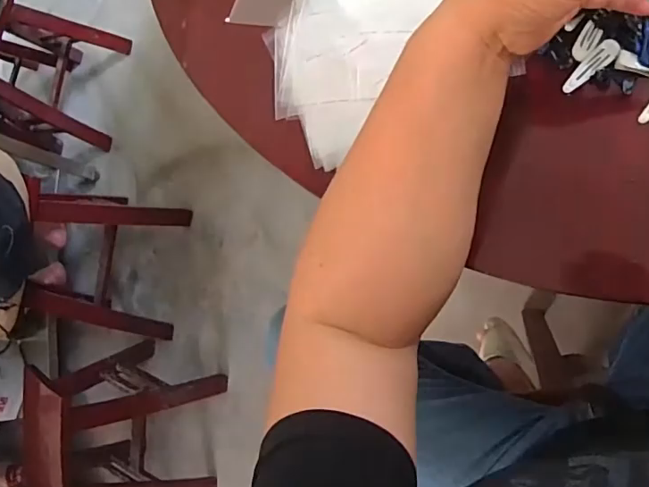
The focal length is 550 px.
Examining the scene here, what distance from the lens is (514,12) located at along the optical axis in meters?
0.242

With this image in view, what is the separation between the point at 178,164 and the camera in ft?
5.148

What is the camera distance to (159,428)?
4.776 ft

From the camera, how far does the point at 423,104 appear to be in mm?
278

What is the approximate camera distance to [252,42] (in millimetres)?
433

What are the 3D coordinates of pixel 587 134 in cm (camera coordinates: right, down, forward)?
(16.9, -7.0, 32.2)

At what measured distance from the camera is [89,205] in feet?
4.580

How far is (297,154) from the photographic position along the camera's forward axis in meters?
0.399

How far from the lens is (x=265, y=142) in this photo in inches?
16.37

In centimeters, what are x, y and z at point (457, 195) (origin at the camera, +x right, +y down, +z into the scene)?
(7.5, -2.7, 30.2)

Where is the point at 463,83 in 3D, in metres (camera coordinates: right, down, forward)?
(0.071, -0.084, 0.273)

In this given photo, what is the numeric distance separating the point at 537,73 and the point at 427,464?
1.363ft

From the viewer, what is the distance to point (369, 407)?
1.007 feet
